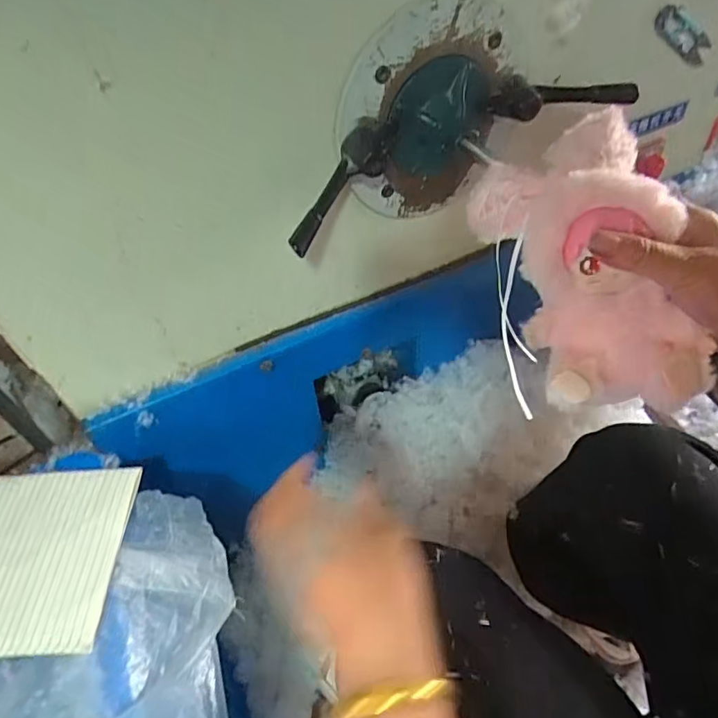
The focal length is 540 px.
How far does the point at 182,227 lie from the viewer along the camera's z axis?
18.33 inches

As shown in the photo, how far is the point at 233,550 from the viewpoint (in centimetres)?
83.8

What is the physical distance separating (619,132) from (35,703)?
0.61 m

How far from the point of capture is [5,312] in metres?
0.45

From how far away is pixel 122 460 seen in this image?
58.9cm

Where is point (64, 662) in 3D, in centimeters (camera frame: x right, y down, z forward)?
(-23.9, 24.6, 44.0)

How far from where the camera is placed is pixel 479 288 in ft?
2.26

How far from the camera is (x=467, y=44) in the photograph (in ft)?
1.51

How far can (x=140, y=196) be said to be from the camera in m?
0.43

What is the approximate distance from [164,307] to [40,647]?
0.995ft

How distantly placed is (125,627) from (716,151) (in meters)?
0.90

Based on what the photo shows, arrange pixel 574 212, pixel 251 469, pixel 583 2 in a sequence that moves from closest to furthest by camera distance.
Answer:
pixel 574 212, pixel 583 2, pixel 251 469

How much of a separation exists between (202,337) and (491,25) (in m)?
0.40

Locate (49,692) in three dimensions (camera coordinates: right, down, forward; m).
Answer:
(-0.243, 0.262, 0.426)

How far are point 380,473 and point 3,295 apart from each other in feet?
1.58

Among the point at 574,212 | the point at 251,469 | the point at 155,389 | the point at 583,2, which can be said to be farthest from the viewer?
the point at 251,469

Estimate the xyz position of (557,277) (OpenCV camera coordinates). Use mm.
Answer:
(129, -53, 350)

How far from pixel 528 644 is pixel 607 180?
1.128ft

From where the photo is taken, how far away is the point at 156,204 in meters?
0.44

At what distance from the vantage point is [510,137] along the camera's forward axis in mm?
535

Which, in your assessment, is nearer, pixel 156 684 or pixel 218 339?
pixel 156 684

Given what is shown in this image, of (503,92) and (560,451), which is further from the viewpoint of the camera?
(560,451)

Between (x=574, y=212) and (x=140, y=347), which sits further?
(x=140, y=347)
